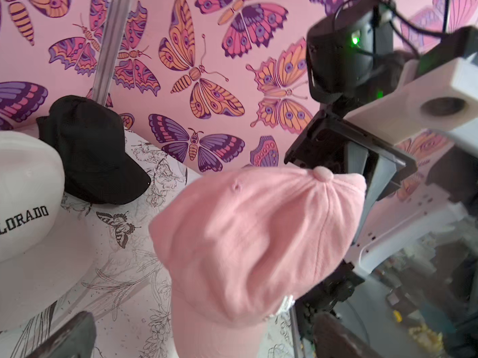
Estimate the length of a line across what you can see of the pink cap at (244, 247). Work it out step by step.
Physical size ≈ 11.7 cm
Endpoints: (180, 193), (301, 296)
Size in the image = sqrt((301 - 180)^2 + (296 - 193)^2) = 159 px
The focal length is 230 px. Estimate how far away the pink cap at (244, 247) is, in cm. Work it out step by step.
Distance = focal length * physical size / size in the image = 230 * 11.7 / 159 = 16.9 cm
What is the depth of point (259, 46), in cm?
60.4
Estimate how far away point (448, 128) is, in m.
0.16
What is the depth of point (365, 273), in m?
0.46
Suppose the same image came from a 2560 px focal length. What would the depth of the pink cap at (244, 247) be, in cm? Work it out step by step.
Distance = focal length * physical size / size in the image = 2560 * 11.7 / 159 = 188.4 cm
